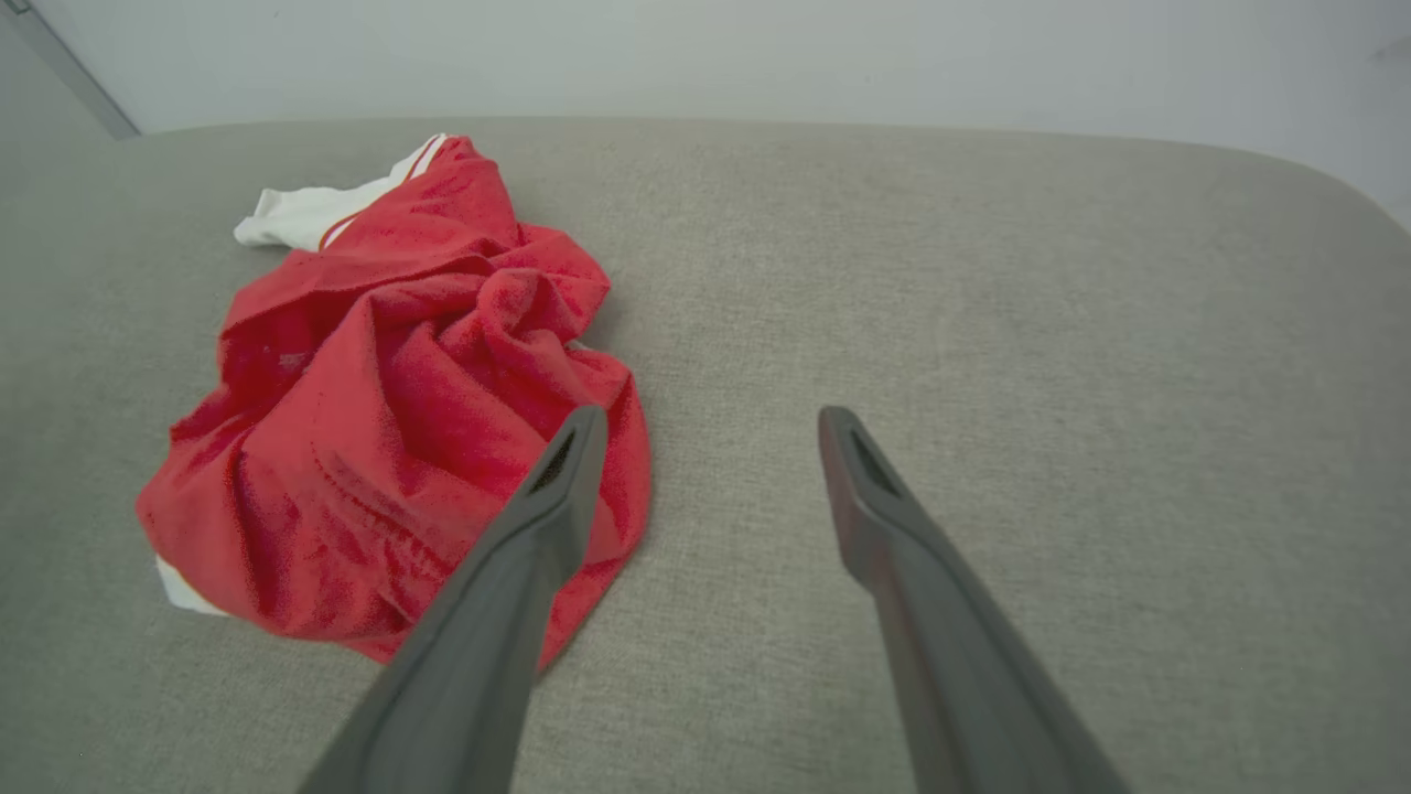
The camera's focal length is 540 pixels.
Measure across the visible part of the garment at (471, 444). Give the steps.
Physical size ≈ 15.0 cm
Edges: (224, 323), (645, 530)
Size in pixels = √((645 - 224)² + (530 - 323)²) = 469 px
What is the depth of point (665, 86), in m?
0.54
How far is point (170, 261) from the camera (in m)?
0.31
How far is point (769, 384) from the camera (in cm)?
22.7
